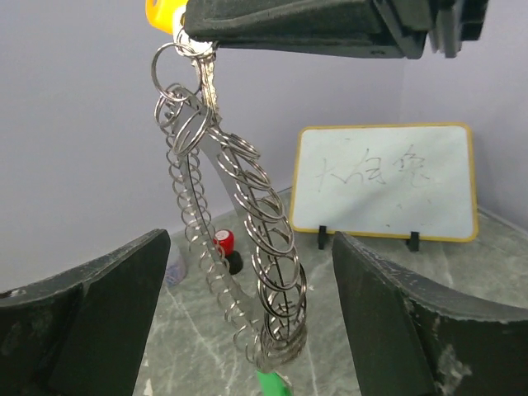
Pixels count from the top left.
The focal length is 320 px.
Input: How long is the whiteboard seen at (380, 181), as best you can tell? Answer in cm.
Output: 29.9 cm.
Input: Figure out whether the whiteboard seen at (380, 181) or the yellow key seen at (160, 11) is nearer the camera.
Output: The yellow key.
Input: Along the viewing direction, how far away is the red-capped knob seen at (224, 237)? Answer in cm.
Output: 52.0 cm.
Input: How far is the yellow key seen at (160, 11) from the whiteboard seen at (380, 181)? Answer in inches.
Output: 19.3 in.
